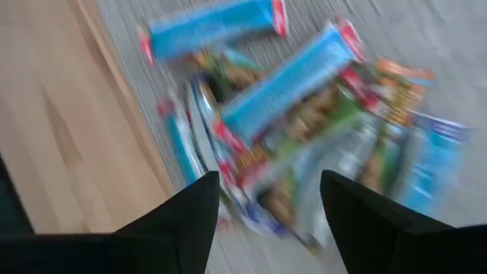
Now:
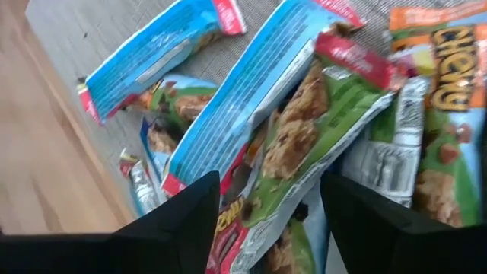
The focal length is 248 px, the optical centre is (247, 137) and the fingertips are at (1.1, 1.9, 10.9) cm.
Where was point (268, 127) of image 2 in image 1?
[295, 109]
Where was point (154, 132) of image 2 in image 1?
[202, 86]
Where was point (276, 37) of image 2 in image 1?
[315, 54]
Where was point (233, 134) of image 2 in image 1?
[274, 107]
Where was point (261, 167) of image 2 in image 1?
[287, 132]
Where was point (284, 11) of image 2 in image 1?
[323, 38]
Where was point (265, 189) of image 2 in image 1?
[289, 146]
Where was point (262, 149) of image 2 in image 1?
[290, 122]
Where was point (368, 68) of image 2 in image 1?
[362, 96]
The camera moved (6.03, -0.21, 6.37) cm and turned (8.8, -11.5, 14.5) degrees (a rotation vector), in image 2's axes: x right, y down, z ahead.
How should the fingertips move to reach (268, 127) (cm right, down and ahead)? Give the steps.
In image 1: (295, 109)
Lens distortion: small
Without the rotation = (295, 109) rotated by (-8.8, 11.5, -14.5) degrees = (344, 128)
Parallax in x = 344 - 268 = 76 px
Pixels from centre = 344 - 247 = 97 px
Depth = (focal length * move right - pixels from centre * move ahead) / parallax = (248 * 6.03 - 97 * 6.37) / 76 = (1495.44 - 617.89) / 76 = 877.55 / 76 = 11.5 cm
Right of the camera = (x - centre x) * depth / focal length = (268 - 247) * 11.5 / 248 = 1.0 cm
Down from the camera = (y - centre y) * depth / focal length = (127 - 137) * 11.5 / 248 = -0.5 cm
Offset = (right, down, depth) - fingertips = (1.0, -0.5, 11.5) - (1.1, 1.9, 10.9) = (-0.1, -2.4, 0.6) cm
Is that point where the fingertips would close? no
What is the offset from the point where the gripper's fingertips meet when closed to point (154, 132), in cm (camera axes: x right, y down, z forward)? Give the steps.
In image 1: (202, 86)
Lens distortion: small
Without the rotation = (202, 86) rotated by (-8.8, 11.5, -14.5) degrees = (246, 131)
Parallax in x = 246 - 154 = 92 px
Pixels from centre = 246 - 247 = -1 px
Depth = (focal length * move right - pixels from centre * move ahead) / parallax = (248 * 6.03 - (-1) * 6.37) / 92 = (1495.44 - (-6.37)) / 92 = 1501.81 / 92 = 16.3 cm
Right of the camera = (x - centre x) * depth / focal length = (154 - 247) * 16.3 / 248 = -6.1 cm
Down from the camera = (y - centre y) * depth / focal length = (132 - 137) * 16.3 / 248 = -0.3 cm
Offset = (right, down, depth) - fingertips = (-6.1, -0.3, 16.3) - (1.1, 1.9, 10.9) = (-7.2, -2.2, 5.4) cm
Is that point where the fingertips would close? no
